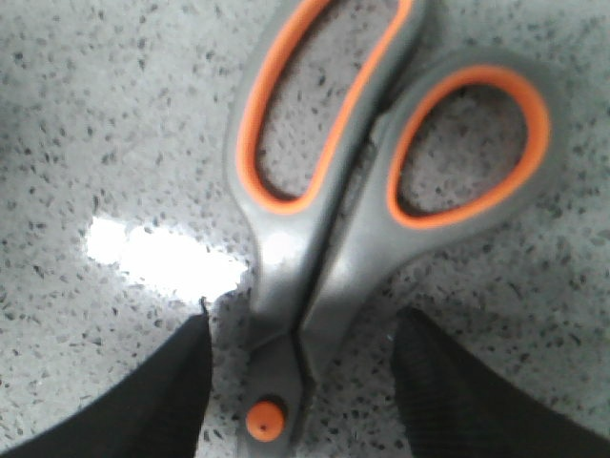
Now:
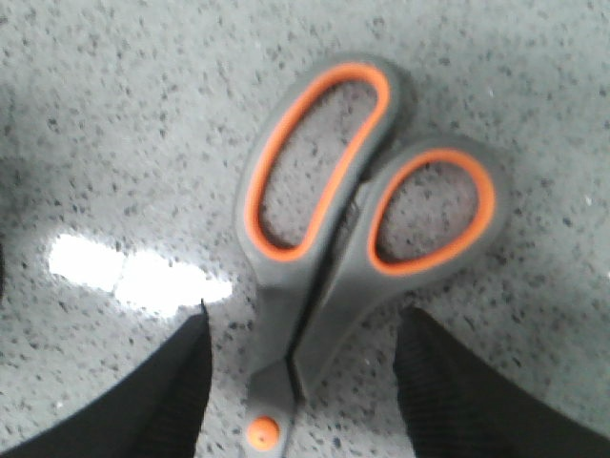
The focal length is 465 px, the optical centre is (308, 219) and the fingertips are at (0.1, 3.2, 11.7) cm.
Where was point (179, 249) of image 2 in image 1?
[165, 204]
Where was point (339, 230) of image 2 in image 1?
[352, 176]
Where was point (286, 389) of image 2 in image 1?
[291, 369]
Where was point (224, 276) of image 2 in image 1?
[218, 235]
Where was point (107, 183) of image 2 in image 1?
[81, 127]
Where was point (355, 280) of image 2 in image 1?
[371, 237]
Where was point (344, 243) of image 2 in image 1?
[358, 193]
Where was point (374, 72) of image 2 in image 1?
out of view
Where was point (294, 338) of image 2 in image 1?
[299, 308]
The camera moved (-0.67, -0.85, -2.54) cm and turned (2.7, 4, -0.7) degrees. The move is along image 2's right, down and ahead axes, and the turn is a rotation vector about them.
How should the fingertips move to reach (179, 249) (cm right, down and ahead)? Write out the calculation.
Match in image 1: (165, 204)
Lens distortion: small
Corrected for the turn = (165, 204) rotated by (-2.7, -4, 0.7) degrees = (129, 224)
Disparity in x = 129 - 179 = -50 px
Pixels from centre = 129 - 308 = -179 px
Depth = (focal length × move right - pixels from centre × move ahead) / disparity = (465 × (-0.67) - (-179) × (-2.54)) / (-50) = (-311.55 - 454.66) / (-50) = -766.21 / (-50) = 15.3 cm
Right of the camera = (x - centre x) × depth / focal length = (179 - 308) × 15.3 / 465 = -4.2 cm
Down from the camera = (y - centre y) × depth / focal length = (249 - 219) × 15.3 / 465 = 1.0 cm
From the fingertips = (right, down, depth) - fingertips = (-4.2, 1.0, 15.3) - (0.1, 3.2, 11.7) = (-4.3, -2.2, 3.6) cm
Between the fingers? no
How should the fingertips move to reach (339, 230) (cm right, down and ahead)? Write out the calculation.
Match in image 1: (352, 176)
Lens distortion: small
Corrected for the turn = (352, 176) rotated by (-2.7, -4, 0.7) degrees = (320, 199)
Disparity in y = 199 - 230 = -31 px
Pixels from centre = 199 - 219 = -20 px
Depth = (focal length × move down - pixels from centre × move ahead) / disparity = (465 × (-0.85) - (-20) × (-2.54)) / (-31) = (-395.25 - 50.8) / (-31) = -446.05 / (-31) = 14.4 cm
Right of the camera = (x - centre x) × depth / focal length = (339 - 308) × 14.4 / 465 = 1.0 cm
Down from the camera = (y - centre y) × depth / focal length = (230 - 219) × 14.4 / 465 = 0.3 cm
From the fingertips = (right, down, depth) - fingertips = (1.0, 0.3, 14.4) - (0.1, 3.2, 11.7) = (0.9, -2.9, 2.7) cm
Between the fingers? no
